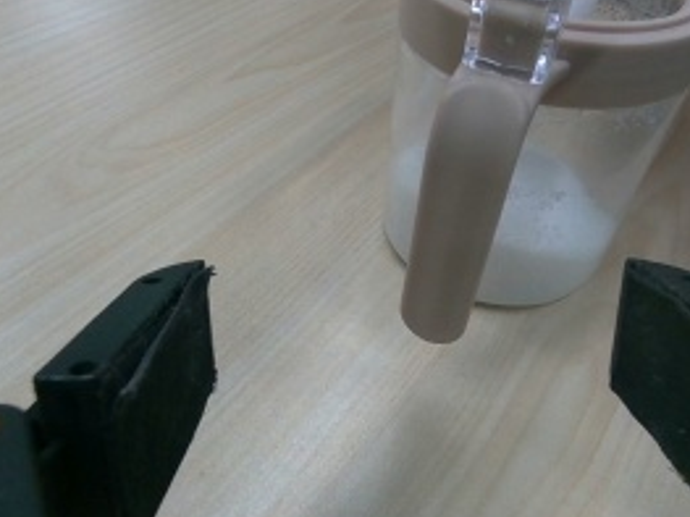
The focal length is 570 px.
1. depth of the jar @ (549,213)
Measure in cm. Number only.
15.1
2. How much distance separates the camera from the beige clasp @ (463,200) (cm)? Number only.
11.6
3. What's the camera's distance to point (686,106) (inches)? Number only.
10.3
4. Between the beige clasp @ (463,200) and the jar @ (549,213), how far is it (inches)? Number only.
1.9
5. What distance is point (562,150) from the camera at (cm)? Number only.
13.5
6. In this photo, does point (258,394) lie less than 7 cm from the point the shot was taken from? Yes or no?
no
